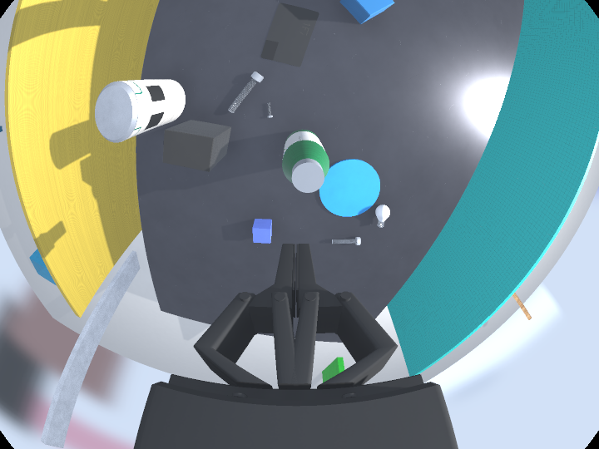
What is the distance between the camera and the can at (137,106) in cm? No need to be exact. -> Approximately 16 cm.
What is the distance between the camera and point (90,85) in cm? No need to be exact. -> Approximately 28 cm.
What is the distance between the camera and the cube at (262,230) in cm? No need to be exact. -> Approximately 35 cm.
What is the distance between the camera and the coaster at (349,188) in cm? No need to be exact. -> Approximately 34 cm.
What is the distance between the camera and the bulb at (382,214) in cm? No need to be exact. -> Approximately 34 cm.
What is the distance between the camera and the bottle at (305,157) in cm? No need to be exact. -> Approximately 21 cm.
